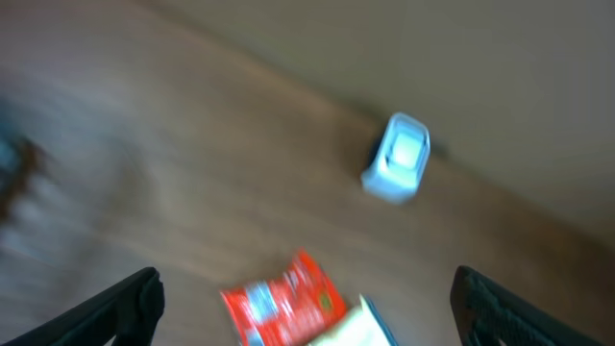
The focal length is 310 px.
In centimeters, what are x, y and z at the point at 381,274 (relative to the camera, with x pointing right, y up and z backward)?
(12.5, -17.2, -53.2)

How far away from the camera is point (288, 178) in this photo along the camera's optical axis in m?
0.525

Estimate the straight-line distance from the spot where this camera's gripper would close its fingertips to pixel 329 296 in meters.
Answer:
0.395

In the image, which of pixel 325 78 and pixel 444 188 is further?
pixel 444 188

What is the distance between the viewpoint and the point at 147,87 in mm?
482

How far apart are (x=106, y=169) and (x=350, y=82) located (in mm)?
423

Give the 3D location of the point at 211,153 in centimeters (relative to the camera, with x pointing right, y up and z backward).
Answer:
(-15.1, 3.2, -48.7)

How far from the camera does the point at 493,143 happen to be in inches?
24.67

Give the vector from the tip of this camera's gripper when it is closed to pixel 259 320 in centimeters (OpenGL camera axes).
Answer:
(-6.2, -15.5, -30.4)

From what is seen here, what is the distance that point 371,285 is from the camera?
0.518 metres

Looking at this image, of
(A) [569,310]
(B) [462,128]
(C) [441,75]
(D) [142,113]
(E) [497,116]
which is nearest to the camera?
(D) [142,113]

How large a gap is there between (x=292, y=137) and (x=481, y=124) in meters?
0.361

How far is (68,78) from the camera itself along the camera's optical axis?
1.448ft

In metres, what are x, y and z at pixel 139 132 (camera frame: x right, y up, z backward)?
(-0.248, 0.061, -0.455)

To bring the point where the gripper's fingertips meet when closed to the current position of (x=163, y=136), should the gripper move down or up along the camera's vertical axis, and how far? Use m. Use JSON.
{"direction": "up", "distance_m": 0.089}

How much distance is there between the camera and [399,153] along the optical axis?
541 mm

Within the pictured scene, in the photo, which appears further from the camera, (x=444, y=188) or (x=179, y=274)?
(x=444, y=188)

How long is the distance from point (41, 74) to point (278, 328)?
475 mm

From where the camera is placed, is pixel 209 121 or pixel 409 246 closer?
pixel 209 121

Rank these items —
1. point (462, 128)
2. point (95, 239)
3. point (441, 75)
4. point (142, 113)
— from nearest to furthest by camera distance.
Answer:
point (95, 239)
point (142, 113)
point (441, 75)
point (462, 128)

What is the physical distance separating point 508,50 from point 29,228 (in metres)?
0.675

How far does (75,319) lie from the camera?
0.208 feet

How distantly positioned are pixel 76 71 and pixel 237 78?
23.6 centimetres

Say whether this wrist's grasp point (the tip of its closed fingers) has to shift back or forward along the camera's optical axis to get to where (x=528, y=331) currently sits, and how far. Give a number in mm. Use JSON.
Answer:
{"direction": "back", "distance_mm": 32}

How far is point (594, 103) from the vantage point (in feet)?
1.589

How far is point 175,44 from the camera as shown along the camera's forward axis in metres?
0.525

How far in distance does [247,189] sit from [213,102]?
0.159 metres
